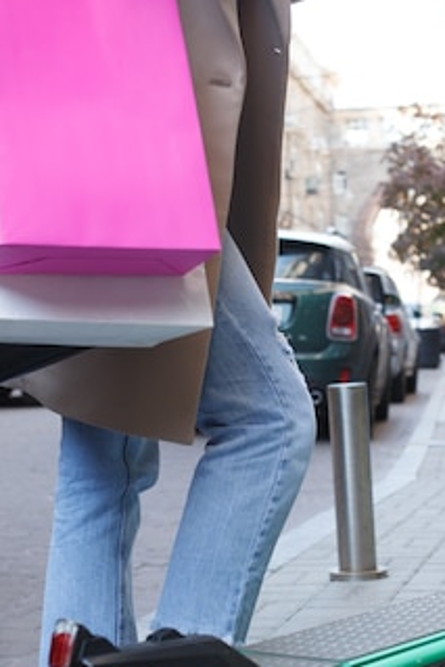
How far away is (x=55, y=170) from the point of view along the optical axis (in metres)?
2.08

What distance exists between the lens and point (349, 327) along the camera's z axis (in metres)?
11.5

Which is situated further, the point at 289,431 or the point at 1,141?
the point at 289,431

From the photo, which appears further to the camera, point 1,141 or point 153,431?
point 153,431

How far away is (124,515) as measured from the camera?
8.67 ft

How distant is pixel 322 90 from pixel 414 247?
98.0 ft

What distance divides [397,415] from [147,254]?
45.3 ft

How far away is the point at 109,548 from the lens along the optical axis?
2613 millimetres

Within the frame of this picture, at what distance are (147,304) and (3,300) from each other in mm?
241

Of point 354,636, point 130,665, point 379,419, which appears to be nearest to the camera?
point 130,665

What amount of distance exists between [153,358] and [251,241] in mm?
348

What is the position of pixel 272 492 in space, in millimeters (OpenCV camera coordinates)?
(85, 270, 2505)

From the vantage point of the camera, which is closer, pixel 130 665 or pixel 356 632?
pixel 130 665

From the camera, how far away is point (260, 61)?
258cm

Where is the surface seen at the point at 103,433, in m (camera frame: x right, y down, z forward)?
(-0.21, 0.18, 2.63)

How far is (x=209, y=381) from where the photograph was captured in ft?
8.26

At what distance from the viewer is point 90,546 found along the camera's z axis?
2602 millimetres

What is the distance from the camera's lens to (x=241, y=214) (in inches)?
104

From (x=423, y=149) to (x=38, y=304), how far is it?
4790 cm

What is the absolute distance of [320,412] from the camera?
42.2ft

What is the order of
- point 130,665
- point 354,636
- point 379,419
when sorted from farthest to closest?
point 379,419 → point 354,636 → point 130,665

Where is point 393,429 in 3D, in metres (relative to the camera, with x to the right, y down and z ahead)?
(1.58, 0.88, 13.53)

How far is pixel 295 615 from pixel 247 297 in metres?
2.14
